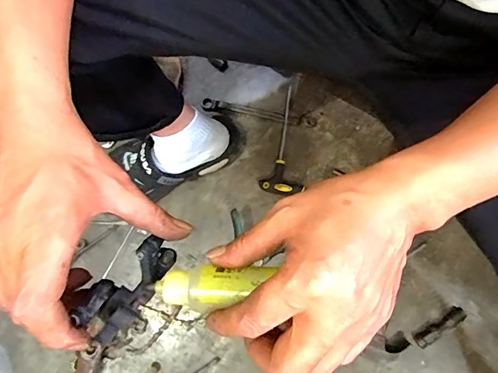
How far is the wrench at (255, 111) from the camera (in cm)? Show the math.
Opposite edges: (202, 105), (307, 114)
Actual size across the view: about 19.7 cm
Apparent size = sqrt((307 - 202)^2 + (114 - 105)^2) = 105 px
Focal length: about 420 px
Depth = focal length * actual size / apparent size = 420 * 19.7 / 105 = 78.8 cm
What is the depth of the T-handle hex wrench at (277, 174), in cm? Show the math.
Opposite edges: (291, 78), (295, 193)
Actual size across the view: about 21.5 cm
Apparent size = sqrt((295 - 291)^2 + (193 - 78)^2) = 115 px
Depth = focal length * actual size / apparent size = 420 * 21.5 / 115 = 78.5 cm
